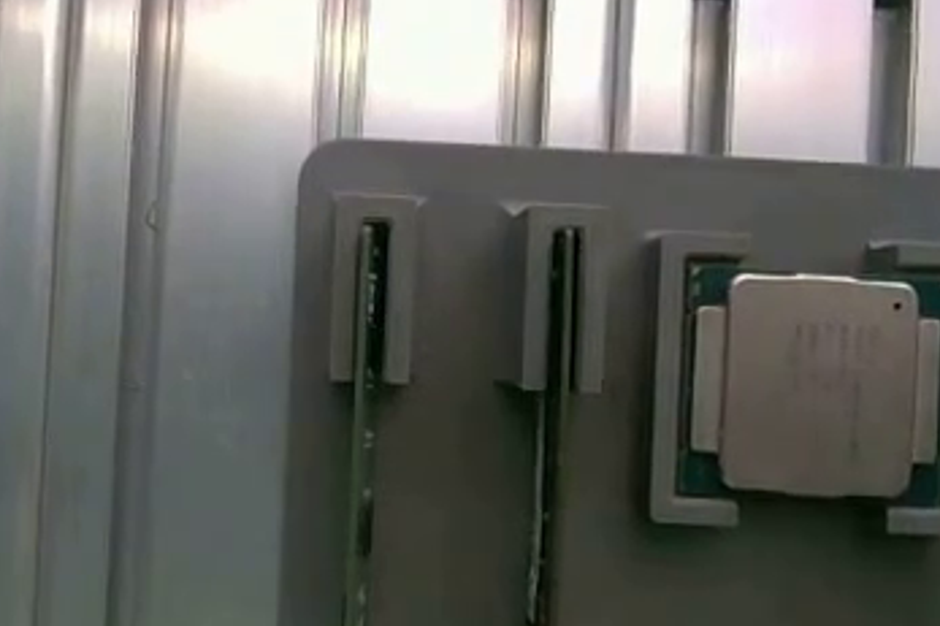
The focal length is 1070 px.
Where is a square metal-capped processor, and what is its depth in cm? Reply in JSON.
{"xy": [824, 348], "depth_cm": 20.9}
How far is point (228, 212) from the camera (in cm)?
22.7
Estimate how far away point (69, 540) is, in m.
0.225
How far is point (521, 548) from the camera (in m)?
0.220
